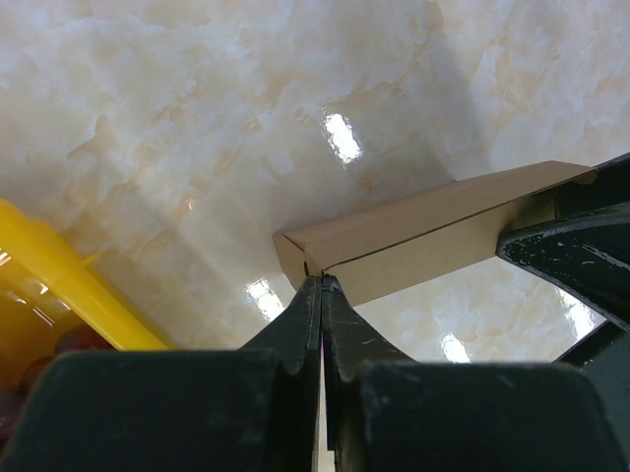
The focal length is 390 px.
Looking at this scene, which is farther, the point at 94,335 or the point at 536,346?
the point at 536,346

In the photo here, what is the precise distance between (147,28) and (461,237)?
0.194 m

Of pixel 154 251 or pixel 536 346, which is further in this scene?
pixel 536 346

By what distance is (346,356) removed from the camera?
75 millimetres

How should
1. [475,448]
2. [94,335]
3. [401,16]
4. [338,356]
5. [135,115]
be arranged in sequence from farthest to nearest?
[401,16], [135,115], [94,335], [338,356], [475,448]

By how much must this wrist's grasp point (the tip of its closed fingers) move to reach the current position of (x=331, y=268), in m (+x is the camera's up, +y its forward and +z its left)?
(0.006, 0.007, -0.004)

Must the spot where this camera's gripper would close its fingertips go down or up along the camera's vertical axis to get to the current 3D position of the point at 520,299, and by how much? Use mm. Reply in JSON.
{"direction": "down", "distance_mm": 29}

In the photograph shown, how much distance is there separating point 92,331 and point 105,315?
2.6cm

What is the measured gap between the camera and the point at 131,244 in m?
0.215

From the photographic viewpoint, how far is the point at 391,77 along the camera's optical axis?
24.1 cm

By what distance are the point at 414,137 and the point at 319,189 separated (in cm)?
7.3

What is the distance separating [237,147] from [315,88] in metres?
0.059

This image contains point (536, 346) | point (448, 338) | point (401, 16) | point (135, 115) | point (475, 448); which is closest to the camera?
point (475, 448)

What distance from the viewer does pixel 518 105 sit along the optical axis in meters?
0.268

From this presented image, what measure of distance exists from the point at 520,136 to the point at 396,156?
3.85 inches

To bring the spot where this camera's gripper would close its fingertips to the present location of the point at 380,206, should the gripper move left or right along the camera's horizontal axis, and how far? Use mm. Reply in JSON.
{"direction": "right", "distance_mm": 37}

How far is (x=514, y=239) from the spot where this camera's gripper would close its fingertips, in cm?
9.3

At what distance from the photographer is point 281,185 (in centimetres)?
23.3

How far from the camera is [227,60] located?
215 mm

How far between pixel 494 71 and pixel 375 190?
11.8cm

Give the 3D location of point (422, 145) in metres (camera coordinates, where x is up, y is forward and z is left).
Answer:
(0.060, 0.253, -0.068)

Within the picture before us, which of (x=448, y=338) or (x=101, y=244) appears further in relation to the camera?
(x=448, y=338)

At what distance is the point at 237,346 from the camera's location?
0.787ft

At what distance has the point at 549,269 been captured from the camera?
16.9 centimetres

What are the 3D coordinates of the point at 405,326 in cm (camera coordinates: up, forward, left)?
(-6.3, 26.9, -6.0)

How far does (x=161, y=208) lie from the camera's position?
0.217 m

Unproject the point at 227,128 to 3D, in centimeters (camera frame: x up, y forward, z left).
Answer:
(6.2, 22.0, 5.3)
